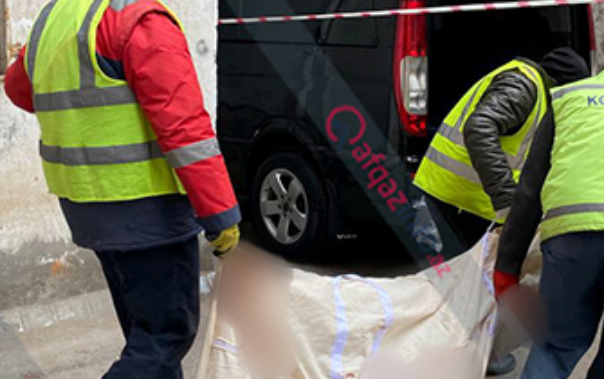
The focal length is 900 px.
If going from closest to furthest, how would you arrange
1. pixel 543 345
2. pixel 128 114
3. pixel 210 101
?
pixel 128 114
pixel 543 345
pixel 210 101

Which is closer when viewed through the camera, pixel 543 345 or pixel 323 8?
pixel 543 345

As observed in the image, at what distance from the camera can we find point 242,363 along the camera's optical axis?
2.63 metres

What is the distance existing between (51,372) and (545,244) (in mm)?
2072

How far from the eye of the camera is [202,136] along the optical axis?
8.22ft

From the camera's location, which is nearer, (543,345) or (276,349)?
(276,349)

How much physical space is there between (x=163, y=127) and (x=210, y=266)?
2.47m

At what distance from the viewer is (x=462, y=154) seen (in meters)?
3.66

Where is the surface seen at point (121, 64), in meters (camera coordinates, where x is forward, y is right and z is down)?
(2.51, -0.49, -0.34)

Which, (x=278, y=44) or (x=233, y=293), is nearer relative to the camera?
(x=233, y=293)

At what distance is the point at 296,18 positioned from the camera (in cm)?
515

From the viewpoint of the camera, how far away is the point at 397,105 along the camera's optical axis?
4598 millimetres

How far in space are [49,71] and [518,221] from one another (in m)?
1.67

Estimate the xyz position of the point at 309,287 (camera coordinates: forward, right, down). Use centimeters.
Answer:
(268, 2, 29)

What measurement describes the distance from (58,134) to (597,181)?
1672 mm

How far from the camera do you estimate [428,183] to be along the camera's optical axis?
3.83 metres

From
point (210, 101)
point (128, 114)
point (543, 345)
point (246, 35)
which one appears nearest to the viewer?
point (128, 114)

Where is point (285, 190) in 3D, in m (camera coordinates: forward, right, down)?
(5.37, -0.09, 0.00)

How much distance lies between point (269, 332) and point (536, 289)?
1146 mm

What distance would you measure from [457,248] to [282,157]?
169cm

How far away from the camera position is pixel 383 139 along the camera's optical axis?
469cm

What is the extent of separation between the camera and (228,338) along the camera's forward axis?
104 inches

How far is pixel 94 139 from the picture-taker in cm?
255
